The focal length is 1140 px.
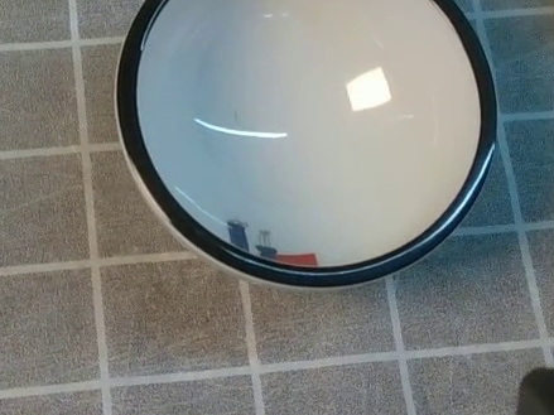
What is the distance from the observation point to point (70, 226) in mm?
371

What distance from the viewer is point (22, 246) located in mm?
366

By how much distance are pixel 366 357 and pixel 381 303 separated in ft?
0.06

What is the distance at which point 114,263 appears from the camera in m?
0.37

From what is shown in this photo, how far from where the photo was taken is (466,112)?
1.154ft

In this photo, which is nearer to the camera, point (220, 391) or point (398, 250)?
point (398, 250)

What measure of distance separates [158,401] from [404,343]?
83 mm

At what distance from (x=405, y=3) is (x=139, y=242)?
0.12 meters

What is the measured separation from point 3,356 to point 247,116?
4.28 inches

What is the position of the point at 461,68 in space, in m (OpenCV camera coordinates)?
(0.056, -0.043, 0.354)

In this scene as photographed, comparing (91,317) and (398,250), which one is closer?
(398,250)

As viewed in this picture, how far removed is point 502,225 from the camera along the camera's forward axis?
1.307 feet

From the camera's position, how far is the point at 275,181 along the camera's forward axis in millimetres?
358

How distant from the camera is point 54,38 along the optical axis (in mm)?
387

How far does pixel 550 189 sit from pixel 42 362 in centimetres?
18.3

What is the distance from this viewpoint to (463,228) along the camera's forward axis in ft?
1.30

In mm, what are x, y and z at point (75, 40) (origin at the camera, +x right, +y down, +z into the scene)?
(-70, -58, 388)

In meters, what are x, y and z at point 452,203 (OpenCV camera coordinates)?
(0.051, -0.001, 0.338)

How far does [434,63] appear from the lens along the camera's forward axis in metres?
0.36

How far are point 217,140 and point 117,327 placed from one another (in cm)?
6.9
